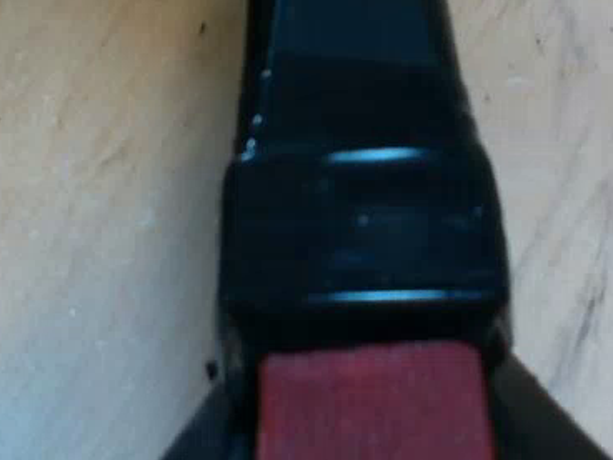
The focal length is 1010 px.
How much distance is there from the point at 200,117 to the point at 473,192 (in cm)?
15.8

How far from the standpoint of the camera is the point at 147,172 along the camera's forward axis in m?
0.23

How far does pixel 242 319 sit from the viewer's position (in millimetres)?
85

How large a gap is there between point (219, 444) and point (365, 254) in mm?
20

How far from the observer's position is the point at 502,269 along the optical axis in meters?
0.09

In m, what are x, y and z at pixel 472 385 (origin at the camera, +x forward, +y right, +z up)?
(0.084, 0.014, -0.013)

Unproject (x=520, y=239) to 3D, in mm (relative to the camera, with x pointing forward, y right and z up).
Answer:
(226, 48, -2)

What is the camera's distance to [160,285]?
221 mm

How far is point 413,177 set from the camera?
9.1cm

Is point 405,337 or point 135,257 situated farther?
point 135,257

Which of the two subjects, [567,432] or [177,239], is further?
[177,239]

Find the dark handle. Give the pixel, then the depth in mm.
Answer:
(347, 30), 103 mm

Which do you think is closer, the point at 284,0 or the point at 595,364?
the point at 284,0

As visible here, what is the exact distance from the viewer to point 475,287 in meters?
0.09

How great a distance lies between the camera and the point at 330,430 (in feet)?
0.27

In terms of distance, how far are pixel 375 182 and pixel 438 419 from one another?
0.02 m

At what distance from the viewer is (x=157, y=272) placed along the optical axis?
222 millimetres
